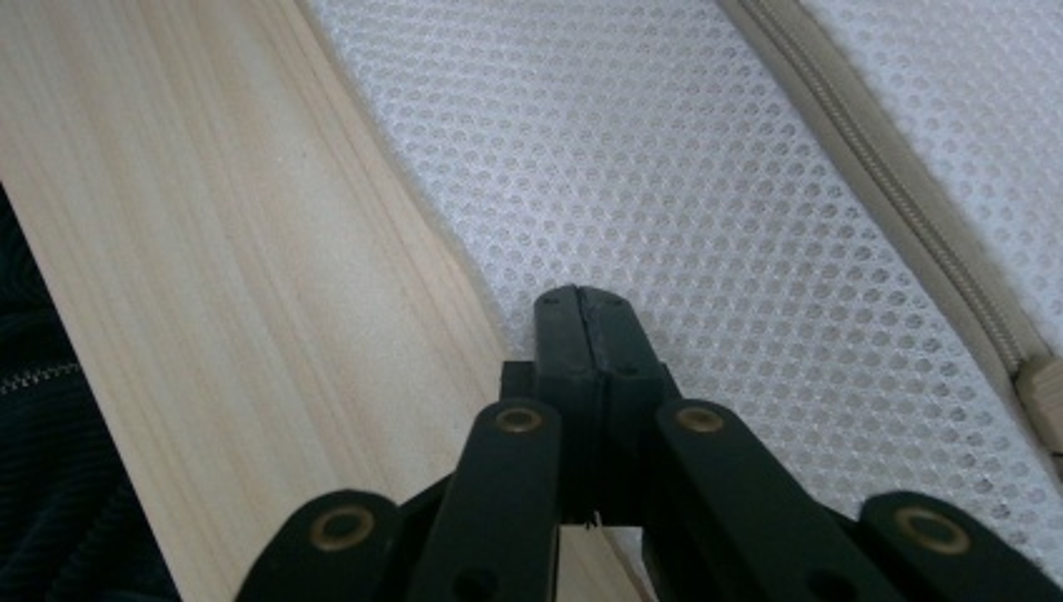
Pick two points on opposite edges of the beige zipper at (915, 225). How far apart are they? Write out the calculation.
Actual span ~ 1.3 cm
Opposite edges: (894, 241), (949, 201)
Span in pixels = sqrt((949 - 894)**2 + (241 - 201)**2) = 68 px
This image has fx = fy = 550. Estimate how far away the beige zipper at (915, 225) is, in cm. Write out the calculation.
Distance from the camera = focal length * actual span / span in pixels = 550 * 1.3 / 68 = 10.5 cm
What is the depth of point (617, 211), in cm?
11.3
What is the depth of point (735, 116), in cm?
11.1
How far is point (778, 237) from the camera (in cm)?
10.8
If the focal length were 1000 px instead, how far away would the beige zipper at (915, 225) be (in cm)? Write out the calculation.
Distance from the camera = focal length * actual span / span in pixels = 1000 * 1.3 / 68 = 19.1 cm
